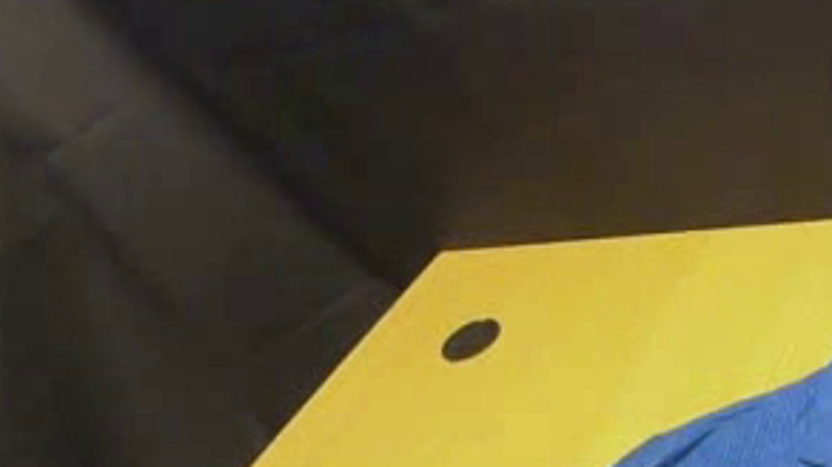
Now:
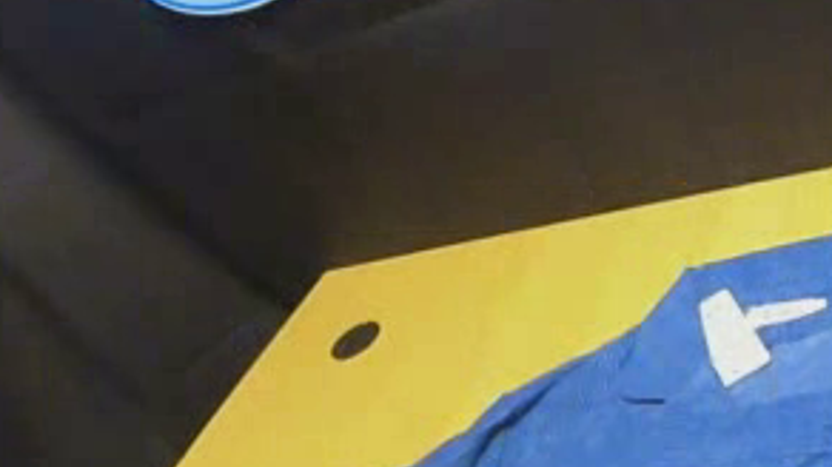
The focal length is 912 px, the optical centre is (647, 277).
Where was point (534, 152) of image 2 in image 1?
[704, 148]
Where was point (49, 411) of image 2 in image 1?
[121, 375]
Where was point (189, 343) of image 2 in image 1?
[283, 315]
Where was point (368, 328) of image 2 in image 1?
[488, 327]
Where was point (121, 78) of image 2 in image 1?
[231, 22]
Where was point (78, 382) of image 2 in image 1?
[157, 349]
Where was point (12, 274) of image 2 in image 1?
[95, 228]
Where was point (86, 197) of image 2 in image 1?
[184, 151]
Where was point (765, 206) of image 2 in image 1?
out of view
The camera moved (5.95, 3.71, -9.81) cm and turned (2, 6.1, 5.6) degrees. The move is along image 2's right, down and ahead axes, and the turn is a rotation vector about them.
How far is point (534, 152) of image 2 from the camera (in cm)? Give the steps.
Same point in image 1: (704, 148)
Lens distortion: too large to triangulate
Estimated depth: about 79.0 cm
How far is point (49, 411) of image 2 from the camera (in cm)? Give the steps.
Same point in image 1: (121, 375)
Lens distortion: too large to triangulate
Estimated depth: about 96.1 cm
